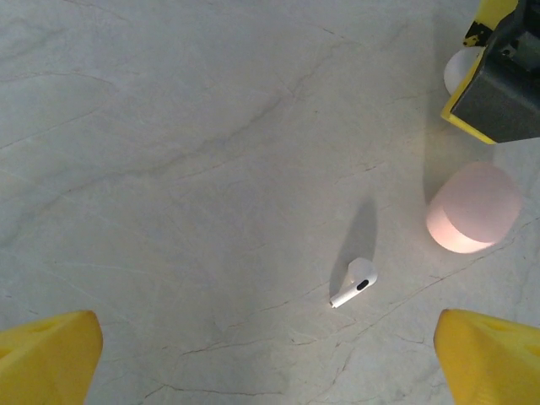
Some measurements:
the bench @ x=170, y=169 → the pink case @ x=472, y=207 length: 17.9 cm.
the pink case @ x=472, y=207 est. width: 5.9 cm.
